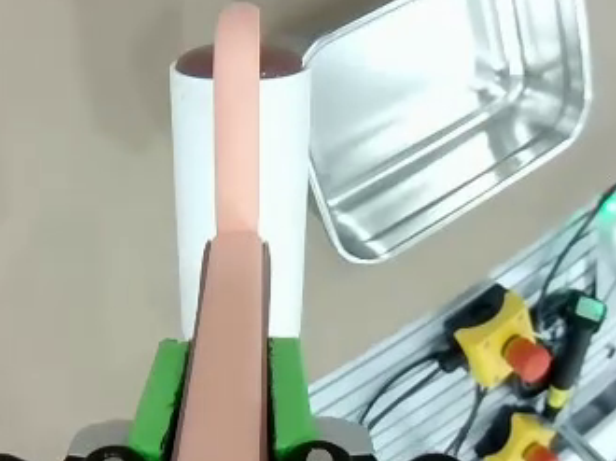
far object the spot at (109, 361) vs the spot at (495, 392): the spot at (495, 392)
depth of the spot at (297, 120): 7.8 inches
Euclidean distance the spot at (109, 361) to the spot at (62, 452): 2.9 inches
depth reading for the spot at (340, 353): 17.7 inches
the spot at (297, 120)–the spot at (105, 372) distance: 9.3 inches
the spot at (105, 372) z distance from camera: 14.6 inches
